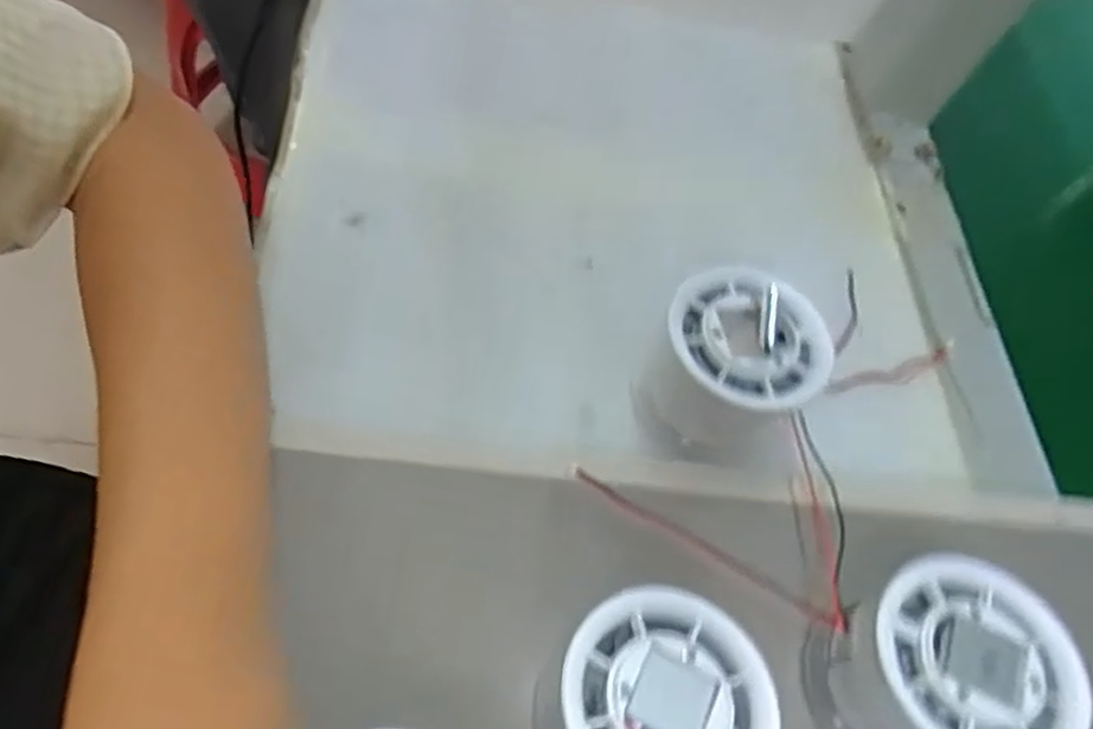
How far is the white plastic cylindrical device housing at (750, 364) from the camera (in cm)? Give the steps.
Edge pixels: (643, 372), (833, 372)
Physical size ~ 7.1 cm
Size in the image = 833 - 643 = 190 px
Focal length ~ 800 px
Depth = focal length * physical size / size in the image = 800 * 7.1 / 190 = 29.9 cm
